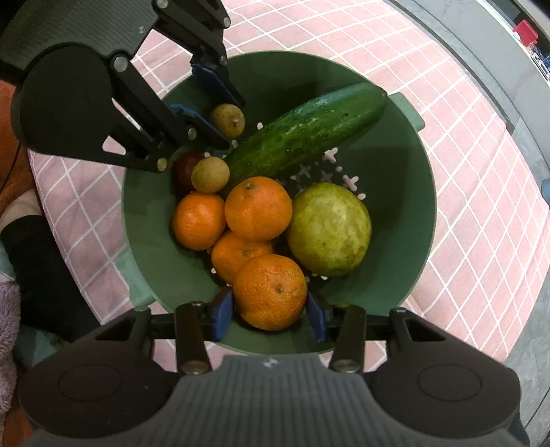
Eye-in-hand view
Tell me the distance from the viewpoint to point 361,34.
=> 24.2 cm
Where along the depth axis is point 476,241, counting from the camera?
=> 21.9 cm
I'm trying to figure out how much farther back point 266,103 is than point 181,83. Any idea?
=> 3.7 cm
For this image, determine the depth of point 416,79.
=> 23.8 cm
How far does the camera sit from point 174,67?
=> 22.2 cm
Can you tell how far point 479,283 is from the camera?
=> 21.3 cm
